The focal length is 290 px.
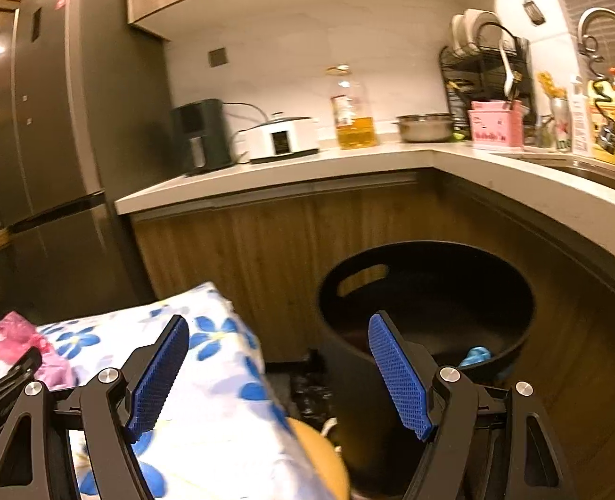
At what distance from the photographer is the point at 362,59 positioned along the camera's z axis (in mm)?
1071

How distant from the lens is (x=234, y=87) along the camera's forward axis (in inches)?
44.76

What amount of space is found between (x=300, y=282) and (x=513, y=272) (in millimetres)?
671

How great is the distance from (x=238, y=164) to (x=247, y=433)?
1.02 meters

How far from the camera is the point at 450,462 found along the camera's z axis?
0.150 feet

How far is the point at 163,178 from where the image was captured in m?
1.08

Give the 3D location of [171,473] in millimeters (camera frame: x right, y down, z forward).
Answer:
(-104, 185, 162)

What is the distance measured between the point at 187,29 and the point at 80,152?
2.795 feet

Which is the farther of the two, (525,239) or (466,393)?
(525,239)

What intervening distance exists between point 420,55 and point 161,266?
1.42 m

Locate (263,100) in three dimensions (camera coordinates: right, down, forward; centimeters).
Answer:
(-18.5, -67.0, 115.7)

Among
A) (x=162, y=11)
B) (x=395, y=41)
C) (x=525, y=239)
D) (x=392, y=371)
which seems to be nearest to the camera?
(x=392, y=371)

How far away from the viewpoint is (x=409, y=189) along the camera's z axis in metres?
0.75

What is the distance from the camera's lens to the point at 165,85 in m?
1.08

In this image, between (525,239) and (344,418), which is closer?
(344,418)

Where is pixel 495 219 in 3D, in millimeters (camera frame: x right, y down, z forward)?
(355, -54, 453)

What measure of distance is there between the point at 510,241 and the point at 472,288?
0.18 metres

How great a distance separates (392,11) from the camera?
0.96 m

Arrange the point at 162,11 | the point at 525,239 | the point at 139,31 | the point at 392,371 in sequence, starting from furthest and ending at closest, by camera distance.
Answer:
the point at 139,31 > the point at 162,11 > the point at 525,239 > the point at 392,371

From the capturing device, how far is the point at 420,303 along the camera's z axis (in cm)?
37.2

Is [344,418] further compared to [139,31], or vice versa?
[139,31]

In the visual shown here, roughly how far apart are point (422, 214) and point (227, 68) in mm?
1066

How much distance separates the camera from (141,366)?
73 millimetres
